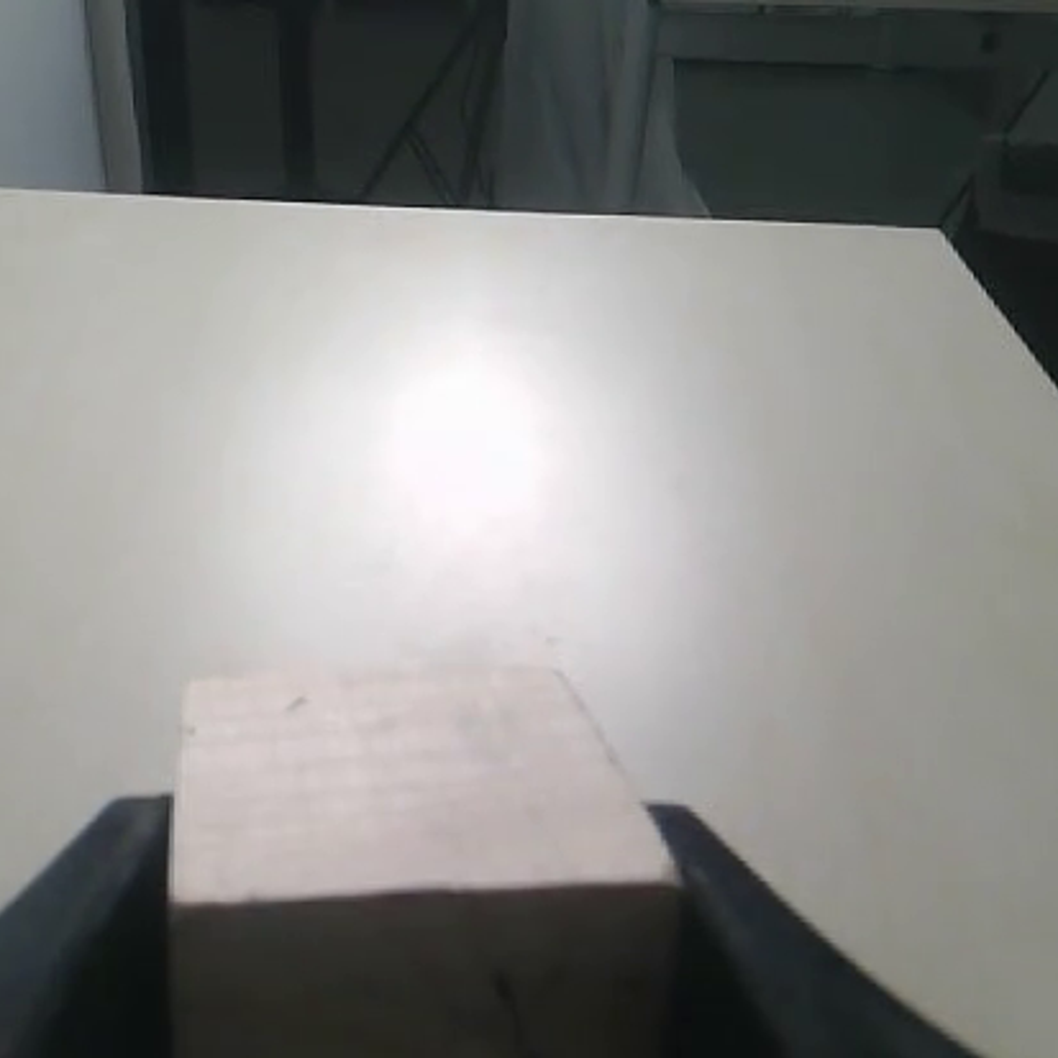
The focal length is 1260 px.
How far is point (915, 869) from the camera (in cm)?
39.9
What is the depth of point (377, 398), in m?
0.63
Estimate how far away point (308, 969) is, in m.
0.10
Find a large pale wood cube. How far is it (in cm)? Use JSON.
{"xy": [423, 885], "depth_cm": 9.7}
